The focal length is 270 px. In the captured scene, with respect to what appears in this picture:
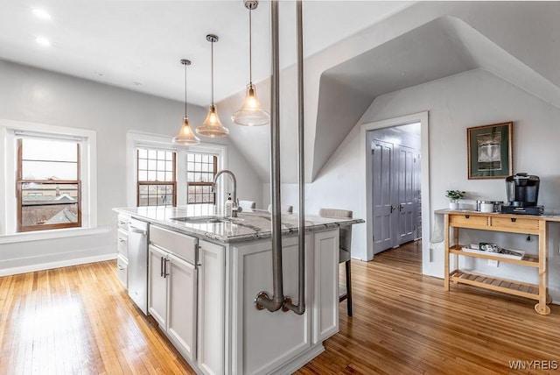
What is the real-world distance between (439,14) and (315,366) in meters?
2.83

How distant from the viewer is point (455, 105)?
10.7ft

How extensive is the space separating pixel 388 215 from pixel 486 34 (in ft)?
10.3

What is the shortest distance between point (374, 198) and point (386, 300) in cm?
202

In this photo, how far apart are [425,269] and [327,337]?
225 cm

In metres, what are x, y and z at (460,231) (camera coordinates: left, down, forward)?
(-2.19, 0.53, 3.24)

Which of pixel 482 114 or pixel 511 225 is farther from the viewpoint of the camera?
pixel 482 114

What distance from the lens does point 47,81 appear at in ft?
12.3

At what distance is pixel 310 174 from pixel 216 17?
281 cm

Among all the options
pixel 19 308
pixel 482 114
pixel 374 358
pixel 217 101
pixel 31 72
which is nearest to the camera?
pixel 374 358

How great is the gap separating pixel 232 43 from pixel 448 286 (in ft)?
11.9

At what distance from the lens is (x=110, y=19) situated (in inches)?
102

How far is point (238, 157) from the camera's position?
5.94 m

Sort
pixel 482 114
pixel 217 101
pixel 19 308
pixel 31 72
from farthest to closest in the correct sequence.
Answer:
pixel 217 101 > pixel 31 72 > pixel 482 114 > pixel 19 308

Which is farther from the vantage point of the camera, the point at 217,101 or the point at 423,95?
the point at 217,101

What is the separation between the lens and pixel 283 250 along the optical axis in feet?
5.31

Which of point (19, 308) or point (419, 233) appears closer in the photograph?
point (19, 308)

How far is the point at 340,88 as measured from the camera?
3.55m

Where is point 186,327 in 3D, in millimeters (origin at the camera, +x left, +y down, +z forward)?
(585, 877, 1683)

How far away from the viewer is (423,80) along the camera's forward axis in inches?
135

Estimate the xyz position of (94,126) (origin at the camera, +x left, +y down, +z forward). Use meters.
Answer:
(2.87, -0.94, 4.13)

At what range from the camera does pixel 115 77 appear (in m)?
3.95

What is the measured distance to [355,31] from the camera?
274cm
